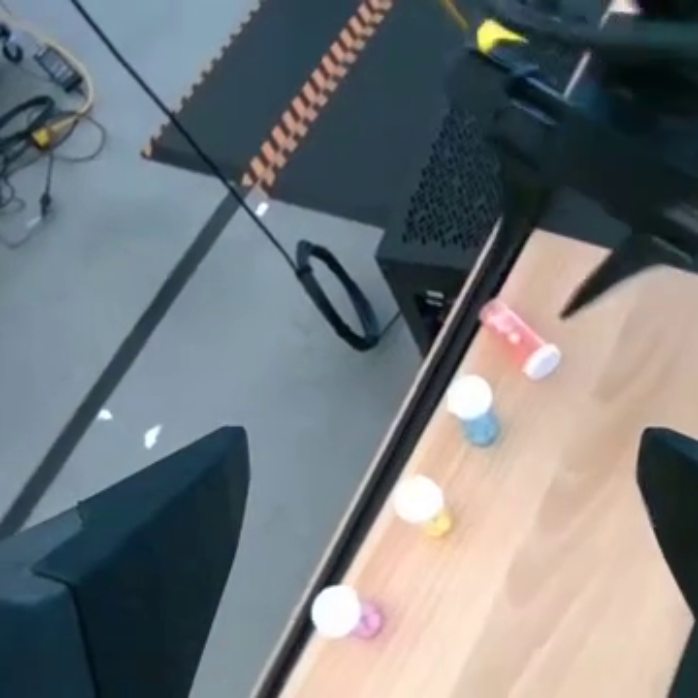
<question>Which of the yellow bottle at pixel (423, 507) or the pink bottle at pixel (348, 615) leaves more empty space between itself and the bottom of the image?</question>
<answer>The yellow bottle</answer>
<question>Suppose the teal-blue bottle at pixel (475, 410) gets packed so it sits right over the pink bottle at pixel (348, 615). In the photo, does the teal-blue bottle at pixel (475, 410) move left or right?</question>
<answer>Left</answer>
<question>After rotating the image 180 degrees, is the teal-blue bottle at pixel (475, 410) on the left or right of the pink bottle at pixel (348, 615)?</question>
<answer>Left</answer>
